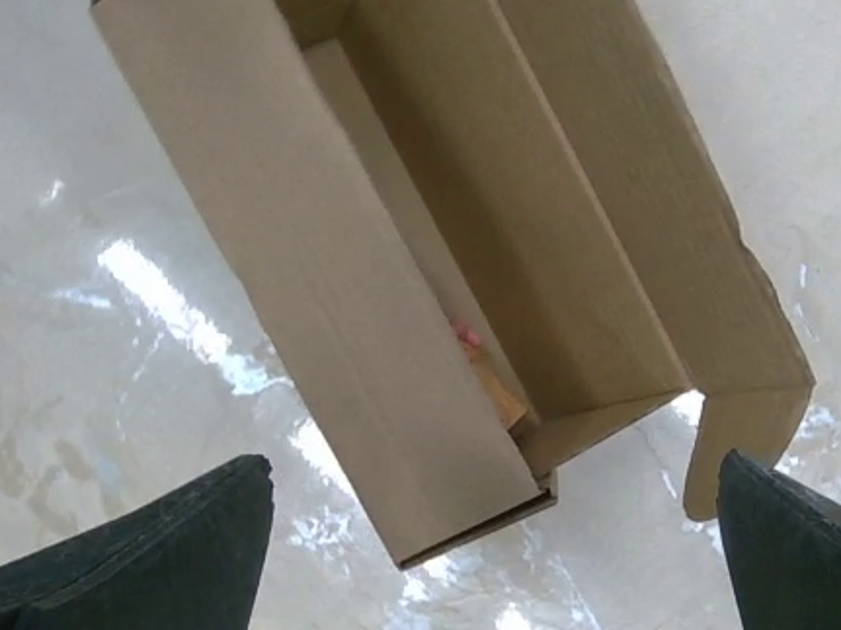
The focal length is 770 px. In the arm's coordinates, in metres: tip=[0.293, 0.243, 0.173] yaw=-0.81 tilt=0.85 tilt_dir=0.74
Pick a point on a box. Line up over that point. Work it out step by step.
Box: pixel (412, 102)
Going straight down, the gripper lands at: (488, 437)
Offset right in the image ≈ -0.027 m
Offset up in the image ≈ 0.115 m
Image right, in the arm's axes = (cos(yaw), sin(yaw)) = (cos(-0.81), sin(-0.81)) = (0.689, -0.724)
Image up, in the arm's axes = (-sin(yaw), cos(yaw)) = (0.724, 0.689)
Move = offset right × image right + offset up × image up = -0.027 × (0.689, -0.724) + 0.115 × (0.724, 0.689) = (0.065, 0.099) m
Target = tip + move = (0.293, 0.243) + (0.065, 0.099) = (0.358, 0.342) m
Distance to move = √(0.065² + 0.099²) = 0.118 m
Lined up before the move (within 0.02 m)? 0.118 ≥ 0.02, so no
